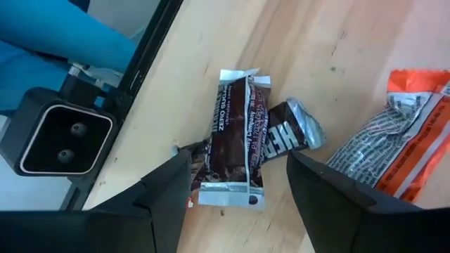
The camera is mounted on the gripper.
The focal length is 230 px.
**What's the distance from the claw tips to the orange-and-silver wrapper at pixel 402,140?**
67 mm

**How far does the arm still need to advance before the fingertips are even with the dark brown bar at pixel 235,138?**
9 mm

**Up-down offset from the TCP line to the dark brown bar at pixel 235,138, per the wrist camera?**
Up 10 mm

